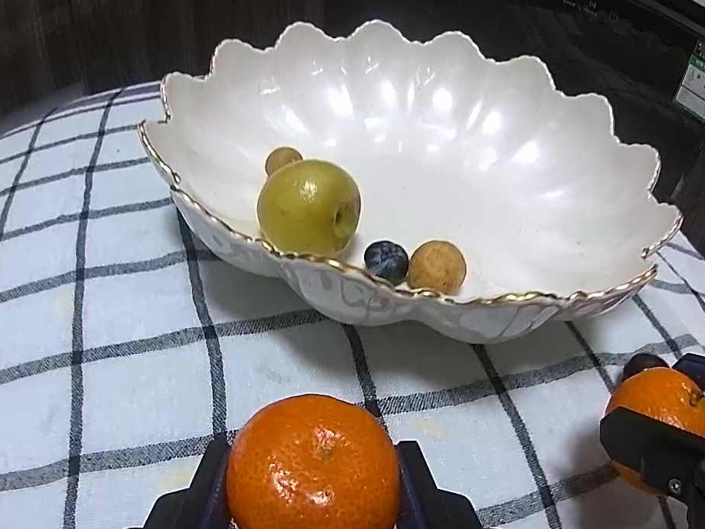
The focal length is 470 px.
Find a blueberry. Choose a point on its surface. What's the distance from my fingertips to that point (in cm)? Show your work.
Where the fingertips would meet: at (309, 457), depth ≈ 13.1 cm
Blueberry: at (383, 256), depth ≈ 21.4 cm
Ahead = object depth − fingertip depth = 21.4 − 13.1 = 8.3 cm
Right of the fingertips ≈ 3.4 cm
Down from the fingertips ≈ -7.0 cm
Distance = √(ahead² + right² + down²) = √(8.3² + 3.4² + (-7.0)²) = 11.4 cm
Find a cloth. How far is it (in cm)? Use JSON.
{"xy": [54, 353], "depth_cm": 19.5}
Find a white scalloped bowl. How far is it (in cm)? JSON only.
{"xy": [464, 149], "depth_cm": 30.3}
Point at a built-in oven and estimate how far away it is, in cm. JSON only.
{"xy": [630, 21], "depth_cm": 33.8}
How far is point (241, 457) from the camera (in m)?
0.102
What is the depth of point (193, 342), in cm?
20.4
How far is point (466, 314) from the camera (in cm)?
15.0
